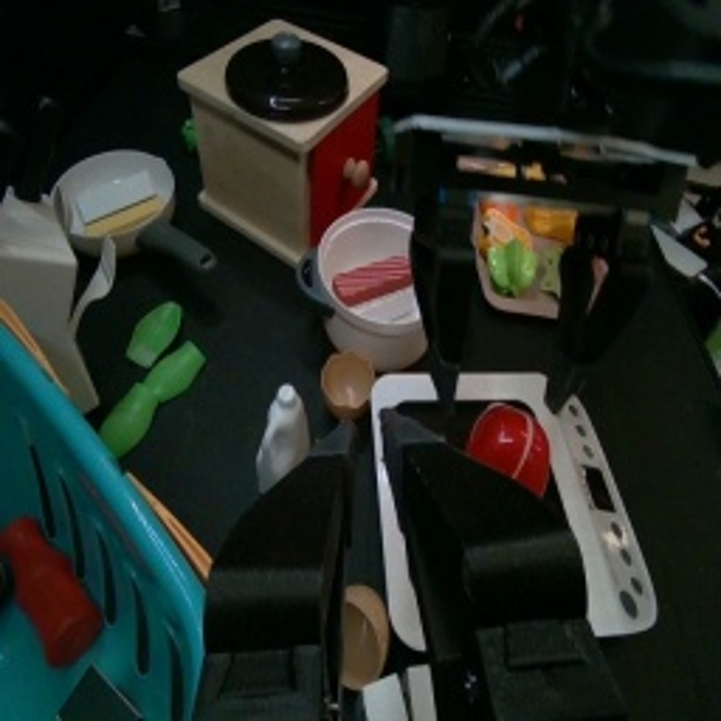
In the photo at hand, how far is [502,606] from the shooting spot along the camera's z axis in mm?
71

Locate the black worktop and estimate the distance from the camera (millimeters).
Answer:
(254, 328), 372 millimeters

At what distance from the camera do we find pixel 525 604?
71mm

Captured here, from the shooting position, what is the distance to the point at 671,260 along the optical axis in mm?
453

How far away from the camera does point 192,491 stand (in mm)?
298

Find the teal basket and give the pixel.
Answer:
(85, 536)

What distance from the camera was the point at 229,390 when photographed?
0.340 metres

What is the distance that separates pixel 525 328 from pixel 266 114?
259mm

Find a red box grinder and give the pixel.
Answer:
(283, 128)

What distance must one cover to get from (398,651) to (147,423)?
209 mm

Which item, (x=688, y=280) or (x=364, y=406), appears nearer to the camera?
(x=364, y=406)

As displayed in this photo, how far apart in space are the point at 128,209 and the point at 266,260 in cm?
12.7

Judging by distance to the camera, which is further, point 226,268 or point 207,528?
point 226,268

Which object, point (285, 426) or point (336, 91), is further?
point (336, 91)

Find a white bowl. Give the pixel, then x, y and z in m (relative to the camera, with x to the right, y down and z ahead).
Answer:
[367, 283], at (0.005, -0.050, 0.366)

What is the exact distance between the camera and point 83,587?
9.65 inches

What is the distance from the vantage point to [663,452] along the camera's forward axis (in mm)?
340

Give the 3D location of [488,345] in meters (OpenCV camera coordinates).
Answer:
(0.109, -0.012, 0.380)

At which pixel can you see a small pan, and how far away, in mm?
(114, 192), 402 mm

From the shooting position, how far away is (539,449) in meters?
0.247

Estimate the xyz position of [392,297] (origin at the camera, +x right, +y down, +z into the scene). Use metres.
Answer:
(0.026, -0.043, 0.376)

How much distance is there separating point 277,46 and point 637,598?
15.56 inches

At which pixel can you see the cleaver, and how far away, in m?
[680,252], 0.461 m
